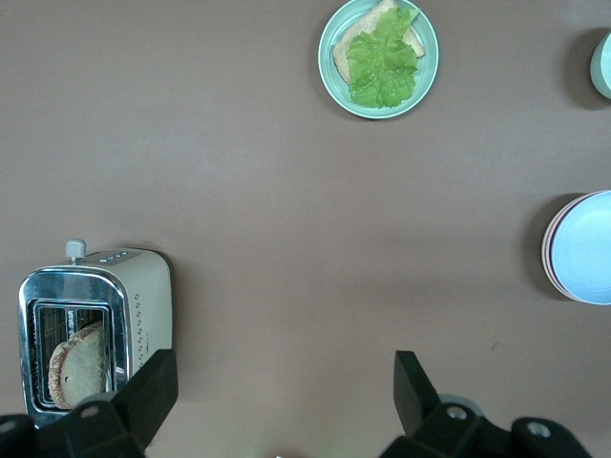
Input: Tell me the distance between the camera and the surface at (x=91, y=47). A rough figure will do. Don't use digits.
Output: Sixty-three centimetres.
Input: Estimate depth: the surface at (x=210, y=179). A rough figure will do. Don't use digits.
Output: Sixty-five centimetres.
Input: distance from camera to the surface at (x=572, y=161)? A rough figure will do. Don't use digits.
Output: Sixty-five centimetres.
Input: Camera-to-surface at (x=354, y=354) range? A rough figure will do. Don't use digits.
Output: Seventy centimetres.
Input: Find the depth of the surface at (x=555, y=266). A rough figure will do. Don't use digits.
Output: Sixty-three centimetres.
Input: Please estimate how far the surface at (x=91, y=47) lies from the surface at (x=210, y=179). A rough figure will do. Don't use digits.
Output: Thirty centimetres.
